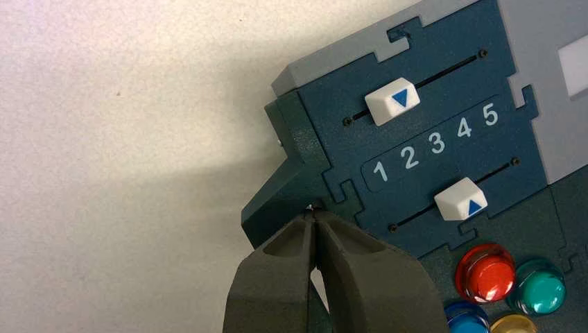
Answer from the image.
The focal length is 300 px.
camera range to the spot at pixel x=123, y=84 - 18.6 centimetres.
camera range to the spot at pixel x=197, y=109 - 19.5 centimetres.
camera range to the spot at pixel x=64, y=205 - 19.3 centimetres.
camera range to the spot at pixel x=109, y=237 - 20.1 centimetres.
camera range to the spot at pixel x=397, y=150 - 13.8 centimetres.
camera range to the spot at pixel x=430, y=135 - 13.9 centimetres.
